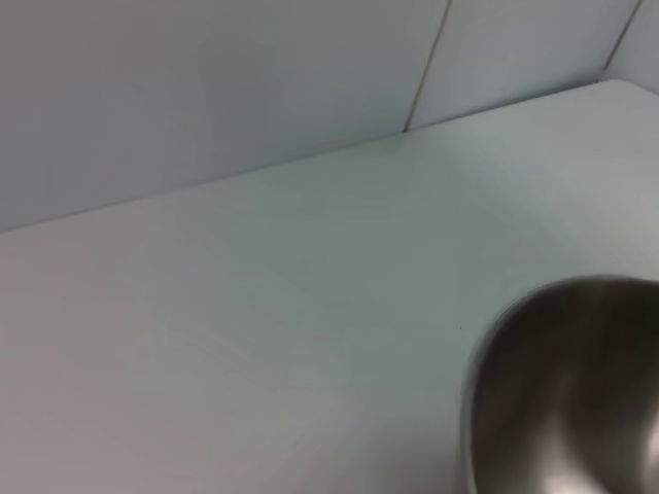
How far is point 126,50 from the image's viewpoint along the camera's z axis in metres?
0.323

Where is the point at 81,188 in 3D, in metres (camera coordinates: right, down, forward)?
(-0.137, -0.035, 0.359)

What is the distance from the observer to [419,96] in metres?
0.526

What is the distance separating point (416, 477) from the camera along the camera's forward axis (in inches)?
11.18

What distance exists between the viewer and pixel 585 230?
48.1 cm

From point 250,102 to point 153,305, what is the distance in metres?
0.149

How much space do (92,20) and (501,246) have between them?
0.293 m

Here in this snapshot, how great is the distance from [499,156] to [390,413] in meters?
0.309

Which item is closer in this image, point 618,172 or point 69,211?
point 69,211

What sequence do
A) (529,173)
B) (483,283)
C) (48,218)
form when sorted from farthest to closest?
(529,173)
(483,283)
(48,218)

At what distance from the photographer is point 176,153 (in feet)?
1.274

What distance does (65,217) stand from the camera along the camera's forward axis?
36.6cm

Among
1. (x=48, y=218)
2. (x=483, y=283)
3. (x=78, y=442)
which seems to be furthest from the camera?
(x=483, y=283)

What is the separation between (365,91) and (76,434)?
12.45 inches

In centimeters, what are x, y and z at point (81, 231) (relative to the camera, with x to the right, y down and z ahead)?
(-13.7, -1.1, 36.0)

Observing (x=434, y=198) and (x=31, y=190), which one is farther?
(x=434, y=198)

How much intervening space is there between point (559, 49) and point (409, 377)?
0.473 meters

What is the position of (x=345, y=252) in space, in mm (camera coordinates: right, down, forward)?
(15, 2, 397)

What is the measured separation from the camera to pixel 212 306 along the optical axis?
0.337m

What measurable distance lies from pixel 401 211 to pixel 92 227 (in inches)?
8.14

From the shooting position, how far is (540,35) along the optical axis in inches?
23.93

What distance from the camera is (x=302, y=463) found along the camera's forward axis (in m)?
0.277
